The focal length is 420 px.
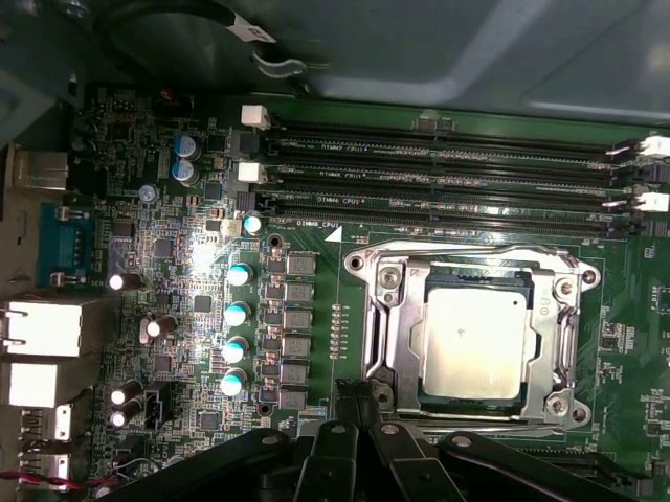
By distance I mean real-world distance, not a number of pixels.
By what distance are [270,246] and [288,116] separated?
0.052 m

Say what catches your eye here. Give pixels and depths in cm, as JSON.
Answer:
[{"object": "green motherboard", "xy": [190, 272], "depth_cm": 16.4}, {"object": "socket", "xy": [387, 325], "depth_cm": 16.1}]

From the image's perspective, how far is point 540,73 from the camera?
134 mm

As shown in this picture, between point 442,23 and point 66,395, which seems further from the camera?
point 66,395

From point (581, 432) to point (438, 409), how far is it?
63 mm

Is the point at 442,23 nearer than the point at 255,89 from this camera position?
Yes

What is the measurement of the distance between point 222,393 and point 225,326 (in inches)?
1.06

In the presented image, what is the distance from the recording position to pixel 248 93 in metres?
0.164

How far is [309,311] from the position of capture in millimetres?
160

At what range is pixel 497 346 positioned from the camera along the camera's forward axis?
0.524ft

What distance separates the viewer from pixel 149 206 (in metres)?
0.163

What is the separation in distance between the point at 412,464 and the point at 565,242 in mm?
120

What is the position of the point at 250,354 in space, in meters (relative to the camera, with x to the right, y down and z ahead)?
(-0.033, 0.038, 0.165)

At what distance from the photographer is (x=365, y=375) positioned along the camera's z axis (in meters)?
0.162

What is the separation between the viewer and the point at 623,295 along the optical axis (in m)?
0.169

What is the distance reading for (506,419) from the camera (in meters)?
0.164

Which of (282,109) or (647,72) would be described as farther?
(282,109)

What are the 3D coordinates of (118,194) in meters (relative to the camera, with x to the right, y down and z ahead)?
(-0.084, -0.026, 0.162)
